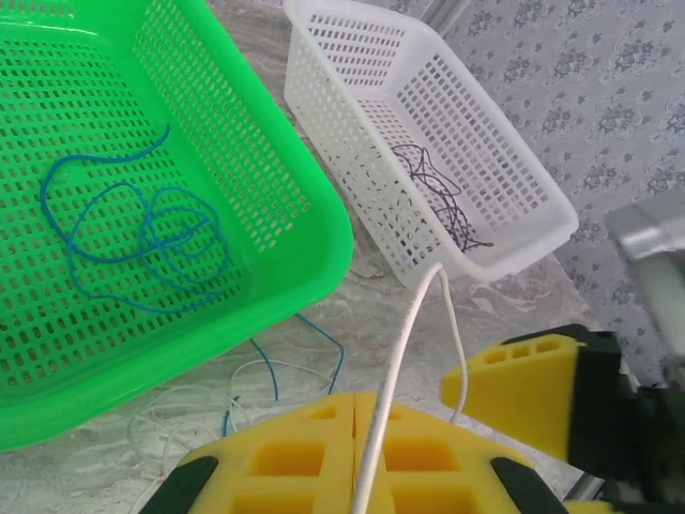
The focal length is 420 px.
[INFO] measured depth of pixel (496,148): 53.9 cm
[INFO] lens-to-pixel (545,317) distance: 54.8 cm
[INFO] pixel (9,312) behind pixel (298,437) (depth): 17.8 cm
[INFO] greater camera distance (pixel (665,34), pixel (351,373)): pixel (665,34)
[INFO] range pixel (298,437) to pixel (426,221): 28.8 cm
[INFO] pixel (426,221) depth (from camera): 34.3 cm
